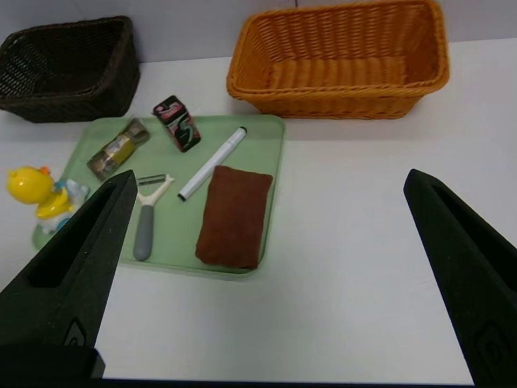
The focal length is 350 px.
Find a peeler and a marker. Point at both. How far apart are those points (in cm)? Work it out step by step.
Peeler: at (144, 232), depth ~ 49.1 cm
Marker: at (228, 147), depth ~ 53.7 cm
Difference in the image plane ~ 17.1 cm
Depth difference = 53.7 - 49.1 = 4.6 cm
Distance = sqrt(difference in the image plane**2 + depth difference**2) = sqrt(17.1**2 + 4.6**2) = 17.7 cm
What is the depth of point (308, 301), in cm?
41.2
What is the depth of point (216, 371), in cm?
39.3
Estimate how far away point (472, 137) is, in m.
0.482
